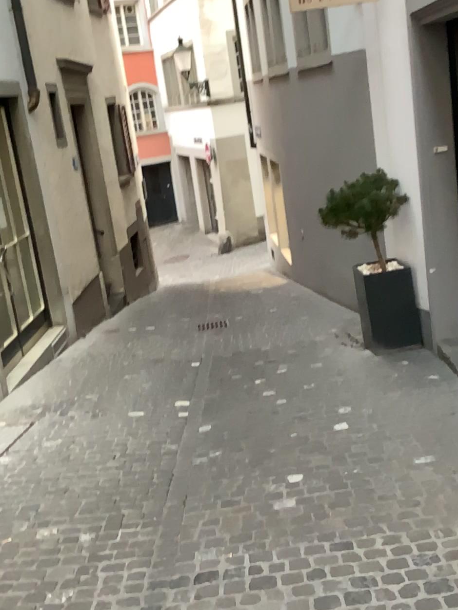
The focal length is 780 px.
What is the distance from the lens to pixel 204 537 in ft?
11.5

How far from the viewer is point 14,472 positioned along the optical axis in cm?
474

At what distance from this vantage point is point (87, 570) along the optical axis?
11.1 feet

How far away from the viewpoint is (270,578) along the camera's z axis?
10.1 ft

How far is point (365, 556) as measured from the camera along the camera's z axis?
10.2ft

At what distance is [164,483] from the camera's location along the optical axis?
168 inches

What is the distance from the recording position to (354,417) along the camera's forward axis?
4883 mm
